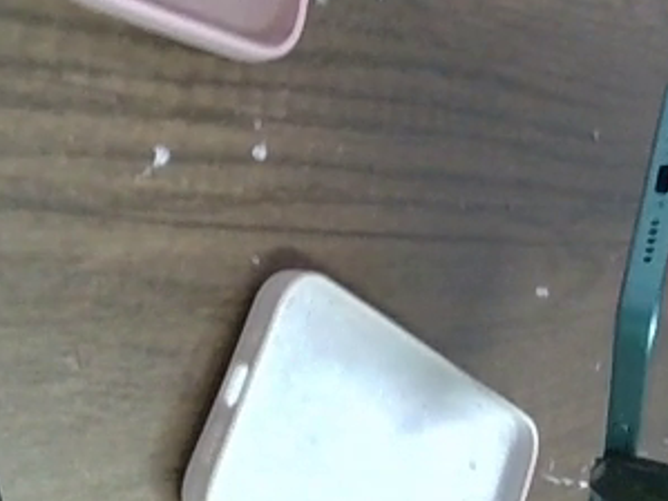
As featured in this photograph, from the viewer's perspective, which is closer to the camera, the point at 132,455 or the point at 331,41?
the point at 132,455

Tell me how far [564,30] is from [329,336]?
0.18 m

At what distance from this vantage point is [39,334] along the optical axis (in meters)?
0.20

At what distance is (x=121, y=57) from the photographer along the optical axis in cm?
21.3

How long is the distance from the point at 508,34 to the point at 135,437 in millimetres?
203

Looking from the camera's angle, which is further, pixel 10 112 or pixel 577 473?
pixel 577 473

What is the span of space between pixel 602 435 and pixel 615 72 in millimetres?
165

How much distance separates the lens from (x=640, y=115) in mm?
410

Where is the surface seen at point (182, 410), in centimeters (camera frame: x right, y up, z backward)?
(-4.0, -4.2, -23.4)

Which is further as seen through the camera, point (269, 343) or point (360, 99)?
point (360, 99)

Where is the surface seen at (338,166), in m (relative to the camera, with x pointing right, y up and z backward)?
(0.001, 0.026, -0.269)

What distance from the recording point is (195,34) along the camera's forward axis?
0.22m

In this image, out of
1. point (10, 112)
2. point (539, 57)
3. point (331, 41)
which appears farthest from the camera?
point (539, 57)

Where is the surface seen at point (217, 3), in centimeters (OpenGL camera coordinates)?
(-3.1, 6.6, -22.9)

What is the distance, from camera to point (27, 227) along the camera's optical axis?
20.0 centimetres

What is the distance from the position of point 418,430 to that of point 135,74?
15.5 centimetres

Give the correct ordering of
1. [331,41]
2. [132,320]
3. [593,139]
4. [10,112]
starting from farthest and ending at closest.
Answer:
[593,139]
[331,41]
[132,320]
[10,112]

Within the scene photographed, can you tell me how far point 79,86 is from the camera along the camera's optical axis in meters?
0.21

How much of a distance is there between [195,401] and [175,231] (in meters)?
0.05

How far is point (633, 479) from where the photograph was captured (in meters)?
0.20

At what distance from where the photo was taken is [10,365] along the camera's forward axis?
0.654 ft

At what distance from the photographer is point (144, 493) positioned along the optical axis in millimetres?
227

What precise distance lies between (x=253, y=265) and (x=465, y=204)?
0.10 metres
